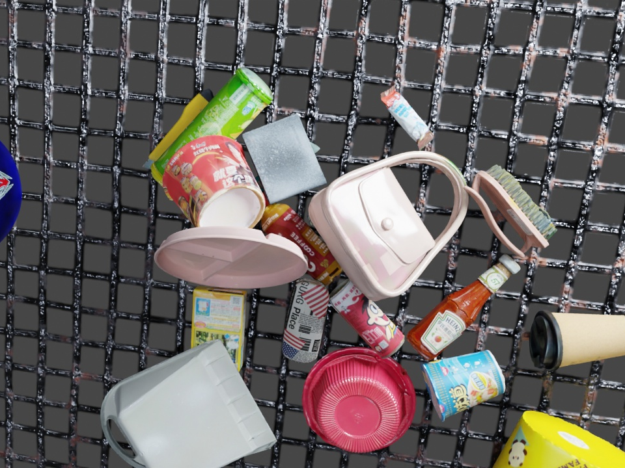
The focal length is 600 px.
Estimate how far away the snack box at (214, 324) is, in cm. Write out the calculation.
Edge pixels: (243, 290), (239, 371)
Real span parallel to the image plane ≈ 13.7 cm
Apparent span = √((243 − 239)² + (371 − 290)²) = 81 px
Distance = focal length × real span ÷ apparent span = 600 × 13.7 ÷ 81 = 101.5 cm
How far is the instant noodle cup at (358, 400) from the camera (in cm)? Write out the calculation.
Edge pixels: (302, 400), (415, 400)
Real span parallel to the image plane ≈ 18.8 cm
Apparent span = 415 − 302 = 113 px
Distance = focal length × real span ÷ apparent span = 600 × 18.8 ÷ 113 = 99.8 cm
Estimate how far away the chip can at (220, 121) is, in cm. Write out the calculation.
Edge pixels: (145, 165), (266, 84)
Real span parallel to the image plane ≈ 22.6 cm
Apparent span = √((266 − 145)² + (165 − 84)²) = 146 px
Distance = focal length × real span ÷ apparent span = 600 × 22.6 ÷ 146 = 92.9 cm
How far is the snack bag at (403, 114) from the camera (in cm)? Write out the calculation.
Edge pixels: (385, 90), (429, 144)
Real span parallel to the image plane ≈ 10.6 cm
Apparent span = √((429 − 385)² + (144 − 90)²) = 70 px
Distance = focal length × real span ÷ apparent span = 600 × 10.6 ÷ 70 = 90.9 cm
